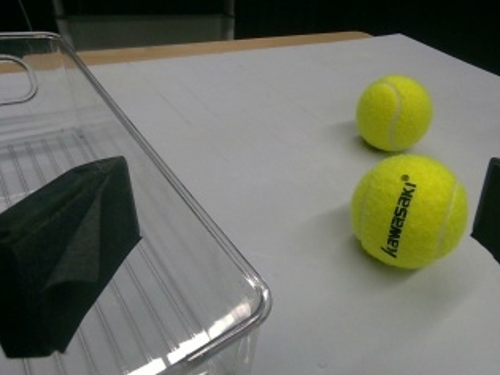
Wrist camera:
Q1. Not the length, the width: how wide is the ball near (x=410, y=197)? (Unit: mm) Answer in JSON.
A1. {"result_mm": 62}

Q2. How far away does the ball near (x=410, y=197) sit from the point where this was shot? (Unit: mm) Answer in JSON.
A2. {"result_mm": 178}

